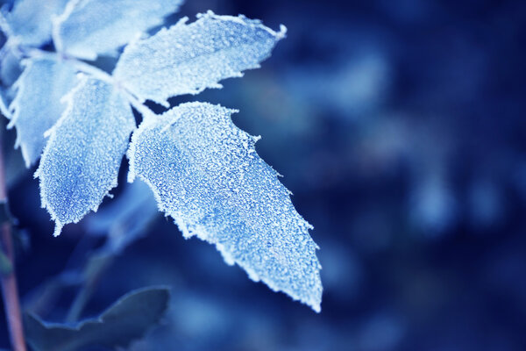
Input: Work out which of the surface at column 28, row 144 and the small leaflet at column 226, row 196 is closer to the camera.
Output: The small leaflet at column 226, row 196
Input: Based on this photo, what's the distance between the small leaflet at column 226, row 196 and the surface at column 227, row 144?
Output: 12 millimetres
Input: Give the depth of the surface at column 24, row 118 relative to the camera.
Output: 198 millimetres
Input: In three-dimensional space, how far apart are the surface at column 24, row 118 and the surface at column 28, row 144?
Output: 6 millimetres
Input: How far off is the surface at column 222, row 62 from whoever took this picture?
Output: 191 millimetres
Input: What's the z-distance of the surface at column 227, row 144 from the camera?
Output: 173 millimetres
